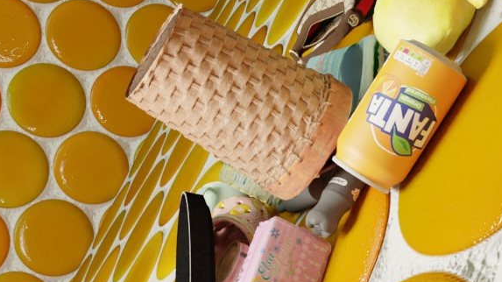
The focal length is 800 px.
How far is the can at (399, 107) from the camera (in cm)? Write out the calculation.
Opposite edges: (439, 52), (359, 179)
True span ≈ 15.0 cm
Apparent span = √((439 - 359)² + (179 - 52)²) = 150 px
Distance from the camera = focal length · true span / apparent span = 800 · 15.0 / 150 = 80.0 cm
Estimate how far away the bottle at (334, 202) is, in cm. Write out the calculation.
Opposite edges: (353, 175), (314, 234)
True span ≈ 7.8 cm
Apparent span = √((353 - 314)² + (234 - 175)²) = 71 px
Distance from the camera = focal length · true span / apparent span = 800 · 7.8 / 71 = 87.9 cm
